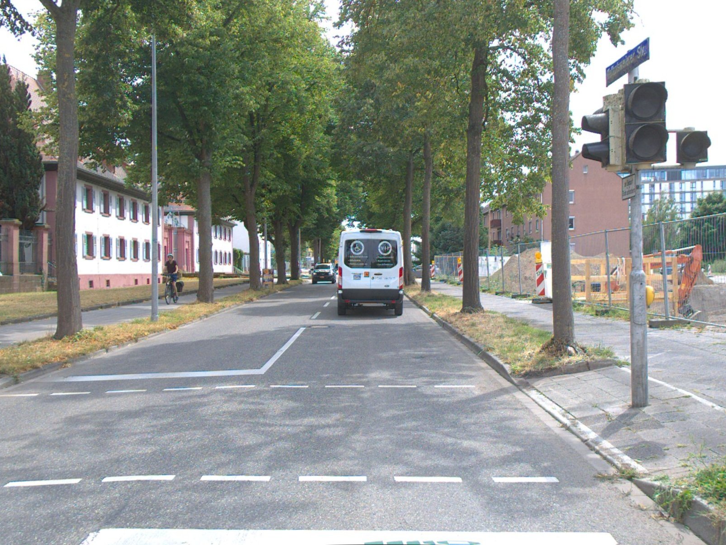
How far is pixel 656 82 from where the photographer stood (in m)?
6.97

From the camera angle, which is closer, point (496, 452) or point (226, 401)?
point (496, 452)

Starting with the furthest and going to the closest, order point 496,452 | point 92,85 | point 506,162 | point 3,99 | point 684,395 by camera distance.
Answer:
point 3,99 → point 506,162 → point 92,85 → point 684,395 → point 496,452

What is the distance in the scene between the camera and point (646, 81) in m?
7.00

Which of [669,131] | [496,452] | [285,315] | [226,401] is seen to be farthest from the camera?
[285,315]

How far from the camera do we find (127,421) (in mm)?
7652

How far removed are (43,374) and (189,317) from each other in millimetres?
10630

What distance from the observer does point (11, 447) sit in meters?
6.68

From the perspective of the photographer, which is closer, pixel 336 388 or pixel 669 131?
pixel 669 131

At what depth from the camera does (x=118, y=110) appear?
1823 cm

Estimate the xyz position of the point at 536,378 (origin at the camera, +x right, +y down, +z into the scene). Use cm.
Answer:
(231, 135, 974)

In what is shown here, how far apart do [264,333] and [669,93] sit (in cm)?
1181

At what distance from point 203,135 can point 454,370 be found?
57.8ft

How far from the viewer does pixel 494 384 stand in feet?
31.4

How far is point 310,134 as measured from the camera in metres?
38.0

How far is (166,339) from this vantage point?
16.9 meters

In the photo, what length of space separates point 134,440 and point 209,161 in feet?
69.3

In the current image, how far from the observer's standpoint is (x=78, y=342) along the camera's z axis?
14.2 meters

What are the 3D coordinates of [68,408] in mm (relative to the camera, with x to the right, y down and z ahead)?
(-3430, 1514, 8661)

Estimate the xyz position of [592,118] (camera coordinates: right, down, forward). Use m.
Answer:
(2.27, -1.45, 7.18)

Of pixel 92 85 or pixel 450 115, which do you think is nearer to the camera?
pixel 92 85

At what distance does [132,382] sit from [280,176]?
31.8m

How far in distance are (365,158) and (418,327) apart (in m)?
24.5
